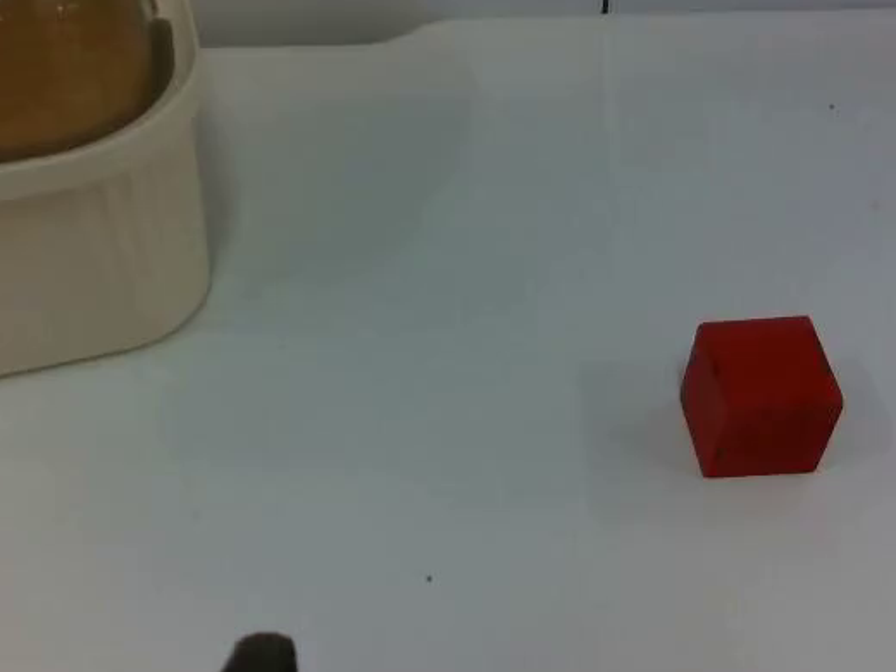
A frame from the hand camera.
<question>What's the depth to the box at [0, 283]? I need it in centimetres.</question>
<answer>49.5 cm</answer>
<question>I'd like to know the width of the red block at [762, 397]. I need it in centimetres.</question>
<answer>7.2 cm</answer>
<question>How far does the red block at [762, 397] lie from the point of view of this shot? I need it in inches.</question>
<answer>17.6 in</answer>
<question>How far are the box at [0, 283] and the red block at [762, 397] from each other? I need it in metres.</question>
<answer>0.346 m</answer>
